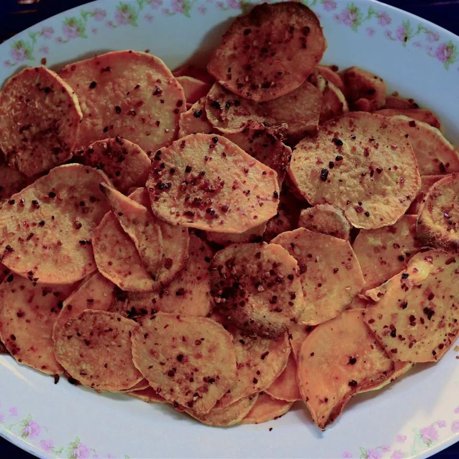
(1) will need to grip the round potato slice at (358, 169), how wide is it
A. 2.4 in
B. 4.2 in
Solution: A
(2) i need the depth for the curled chip at (212, 185)
A. 13.3 in
B. 27.4 in
C. 6.5 in
Solution: A
(3) Would the curled chip at (212, 185) make it through a 4 in-wide passage?
A. No
B. Yes
Solution: B
